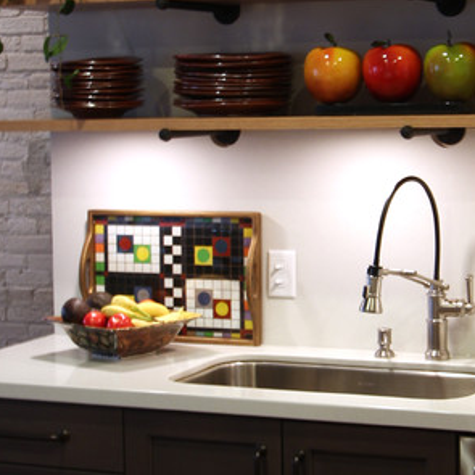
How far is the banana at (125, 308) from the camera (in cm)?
330.1
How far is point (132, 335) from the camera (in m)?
3.223
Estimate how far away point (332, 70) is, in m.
3.139
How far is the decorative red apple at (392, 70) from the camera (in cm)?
307.4
